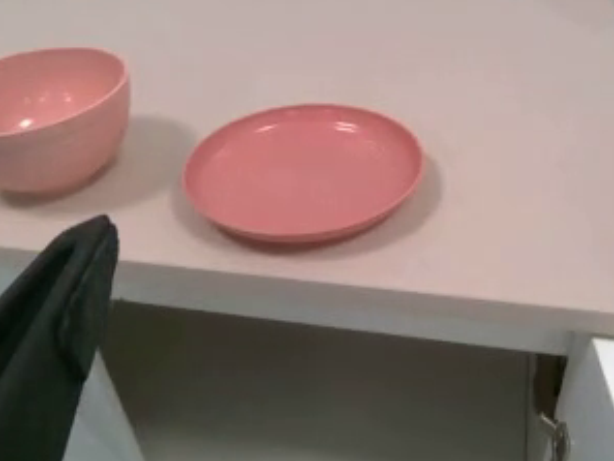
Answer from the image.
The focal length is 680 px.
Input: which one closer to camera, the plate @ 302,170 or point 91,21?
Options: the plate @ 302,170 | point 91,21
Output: the plate @ 302,170
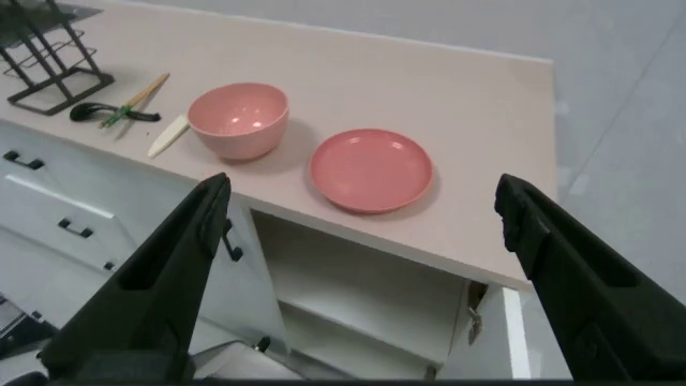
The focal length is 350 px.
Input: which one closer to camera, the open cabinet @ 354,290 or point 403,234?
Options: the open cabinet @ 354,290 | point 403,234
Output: point 403,234
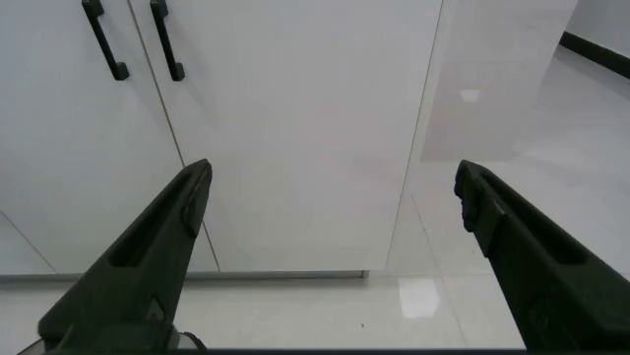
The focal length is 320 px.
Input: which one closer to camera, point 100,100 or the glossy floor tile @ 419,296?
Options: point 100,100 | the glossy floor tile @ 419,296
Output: point 100,100
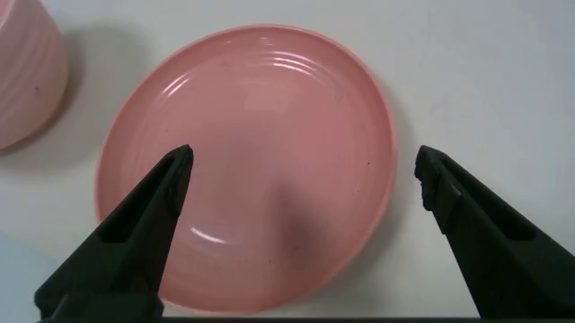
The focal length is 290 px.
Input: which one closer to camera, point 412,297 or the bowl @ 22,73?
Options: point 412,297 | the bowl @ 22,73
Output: point 412,297
